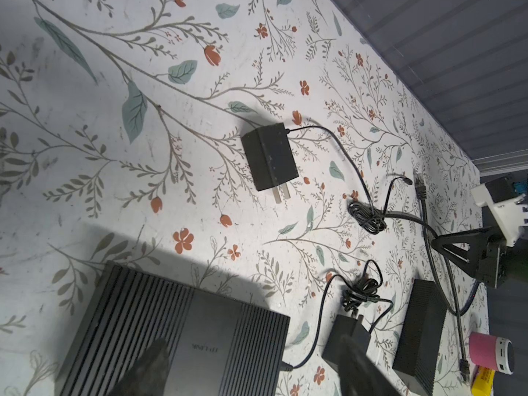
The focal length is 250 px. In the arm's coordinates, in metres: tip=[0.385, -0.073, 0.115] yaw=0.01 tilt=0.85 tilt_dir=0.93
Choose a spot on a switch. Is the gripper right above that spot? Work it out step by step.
Switch: at (174, 341)
Going straight down, the gripper lands at: (180, 316)
Offset right in the picture ≈ -0.002 m
Offset up in the picture ≈ -0.014 m
Picture right, in the arm's axes = (cos(yaw), sin(yaw)) = (cos(0.01), sin(0.01)) = (1.000, 0.010)
Picture up, in the arm's axes = (-sin(yaw), cos(yaw)) = (-0.010, 1.000)
Move = offset right × picture right + offset up × picture up = -0.002 × (1.000, 0.010) + (-0.014) × (-0.010, 1.000) = (-0.002, -0.014) m
Target = tip + move = (0.385, -0.073) + (-0.002, -0.014) = (0.383, -0.087) m
Distance to move = √((-0.002)² + (-0.014)²) = 0.014 m
Lined up (within 0.02 m)? 0.014 < 0.02, so yes
